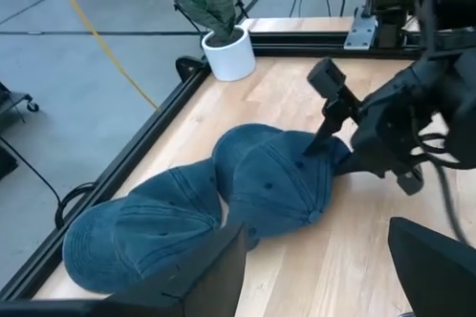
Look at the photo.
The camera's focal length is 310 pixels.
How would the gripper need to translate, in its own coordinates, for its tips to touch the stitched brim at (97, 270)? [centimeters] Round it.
24 left, then 18 down, then 21 forward
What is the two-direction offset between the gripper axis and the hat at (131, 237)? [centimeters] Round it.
19 left, then 13 down
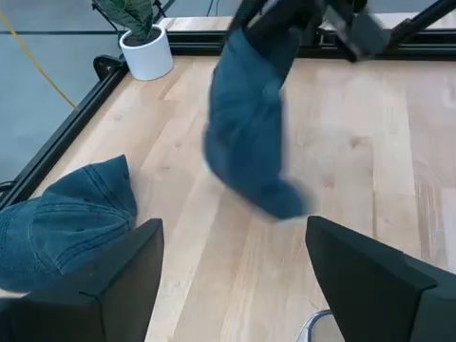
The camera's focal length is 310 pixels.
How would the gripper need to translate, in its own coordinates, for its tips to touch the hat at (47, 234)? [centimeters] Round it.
19 left, then 13 down, then 21 forward
